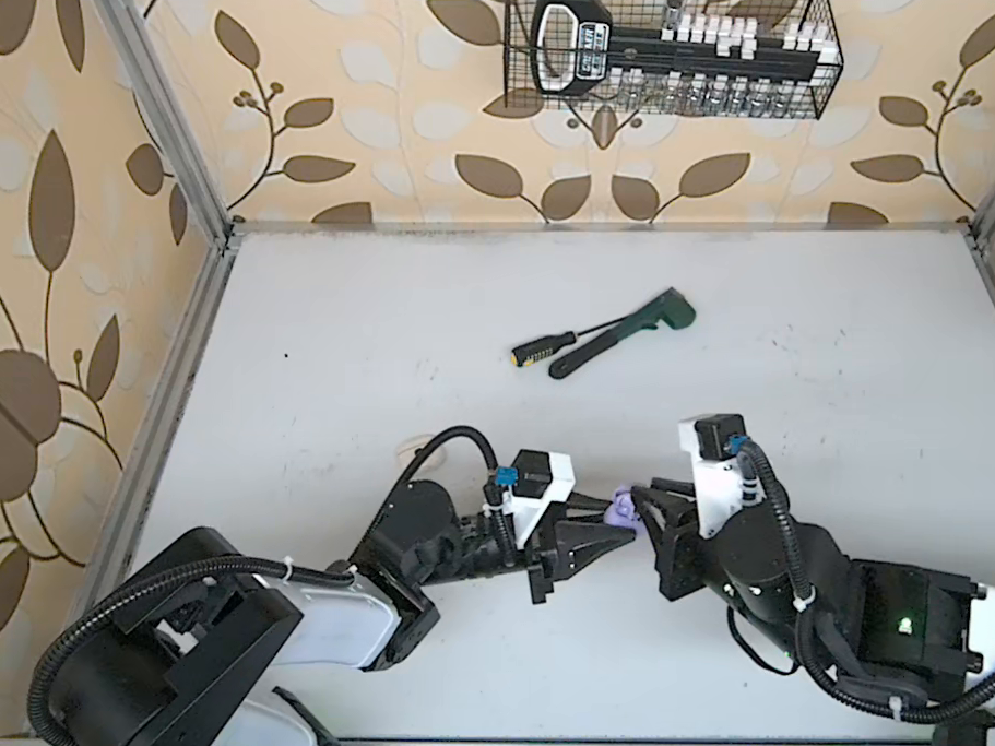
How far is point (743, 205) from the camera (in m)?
1.232
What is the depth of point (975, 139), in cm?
112.7
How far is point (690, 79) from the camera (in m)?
0.876
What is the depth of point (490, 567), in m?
0.702
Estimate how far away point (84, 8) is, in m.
0.941
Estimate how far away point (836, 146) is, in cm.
115.0
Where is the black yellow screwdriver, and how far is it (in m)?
(530, 353), 1.058 m
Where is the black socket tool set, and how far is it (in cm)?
(577, 46), 84.8 cm
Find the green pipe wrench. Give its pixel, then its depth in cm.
(668, 308), 110.9 cm
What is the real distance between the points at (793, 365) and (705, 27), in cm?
46.5
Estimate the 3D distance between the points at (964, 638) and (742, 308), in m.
0.667
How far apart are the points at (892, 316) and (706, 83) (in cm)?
46.9
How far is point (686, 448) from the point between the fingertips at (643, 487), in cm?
10.2
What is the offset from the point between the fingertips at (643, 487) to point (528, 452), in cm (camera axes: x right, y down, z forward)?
-10.2, -4.0, -5.0
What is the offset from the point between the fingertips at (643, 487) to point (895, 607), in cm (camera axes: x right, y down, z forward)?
14.4, 3.7, -18.8
